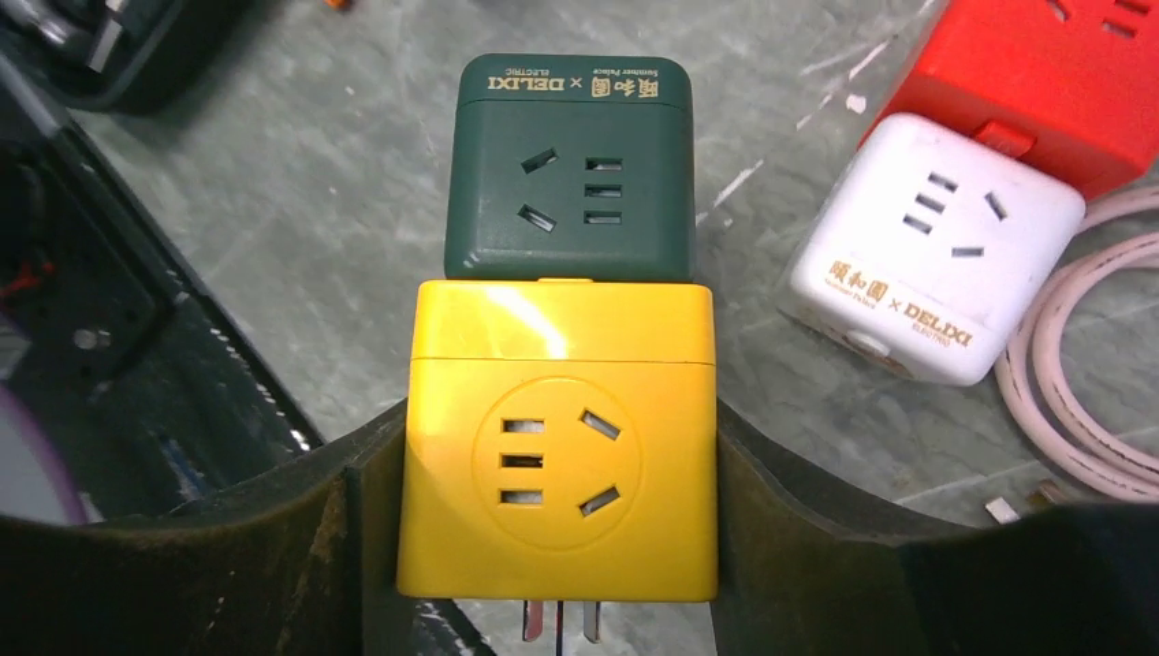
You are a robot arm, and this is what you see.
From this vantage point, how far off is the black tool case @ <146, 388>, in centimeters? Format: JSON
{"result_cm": 29.0}

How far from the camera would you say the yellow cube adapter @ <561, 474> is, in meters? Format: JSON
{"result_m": 0.109}

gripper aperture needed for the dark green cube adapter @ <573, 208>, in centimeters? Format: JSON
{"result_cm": 5.3}

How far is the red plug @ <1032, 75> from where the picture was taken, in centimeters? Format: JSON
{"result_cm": 14.2}

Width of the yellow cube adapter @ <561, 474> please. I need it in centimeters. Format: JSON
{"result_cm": 5.7}

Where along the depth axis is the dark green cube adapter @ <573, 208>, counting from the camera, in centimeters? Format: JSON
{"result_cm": 12.5}

